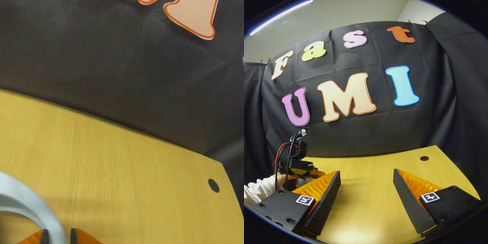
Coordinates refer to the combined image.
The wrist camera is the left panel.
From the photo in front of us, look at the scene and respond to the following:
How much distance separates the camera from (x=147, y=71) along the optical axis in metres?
0.425

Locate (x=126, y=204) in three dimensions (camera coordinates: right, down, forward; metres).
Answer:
(0.016, 0.168, 0.330)

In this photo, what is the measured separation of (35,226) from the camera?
0.213 metres

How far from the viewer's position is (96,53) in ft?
1.262

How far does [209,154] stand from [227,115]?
0.182 meters

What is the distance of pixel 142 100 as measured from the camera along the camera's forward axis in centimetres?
47.5

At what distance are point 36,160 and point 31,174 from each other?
38 mm

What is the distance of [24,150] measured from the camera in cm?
31.8

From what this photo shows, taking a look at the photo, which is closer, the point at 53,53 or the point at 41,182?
the point at 41,182

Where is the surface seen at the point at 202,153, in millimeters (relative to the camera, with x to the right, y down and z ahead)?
(281, 108, 629)

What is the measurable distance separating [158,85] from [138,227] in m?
0.342

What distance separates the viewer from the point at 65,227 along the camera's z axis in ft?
0.780

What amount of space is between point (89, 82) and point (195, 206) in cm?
41.8

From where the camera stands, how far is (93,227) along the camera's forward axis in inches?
10.30

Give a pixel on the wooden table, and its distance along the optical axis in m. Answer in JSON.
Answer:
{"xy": [138, 174], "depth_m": 0.411}

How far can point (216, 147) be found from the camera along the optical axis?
1.986 feet

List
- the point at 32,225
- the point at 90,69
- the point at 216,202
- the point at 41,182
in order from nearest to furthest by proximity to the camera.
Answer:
the point at 32,225 → the point at 41,182 → the point at 90,69 → the point at 216,202

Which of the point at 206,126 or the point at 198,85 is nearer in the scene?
the point at 198,85
